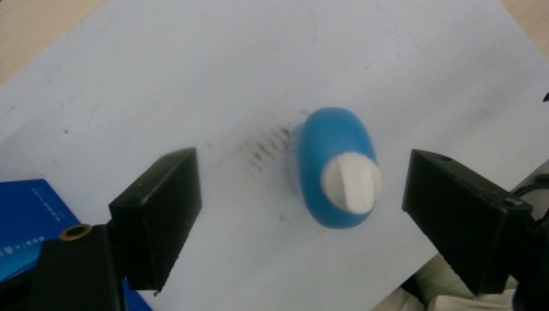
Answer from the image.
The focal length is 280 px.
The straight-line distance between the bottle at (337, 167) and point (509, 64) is 0.35m.
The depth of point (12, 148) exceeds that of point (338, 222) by 0.16m.
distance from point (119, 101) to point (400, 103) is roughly 0.35m
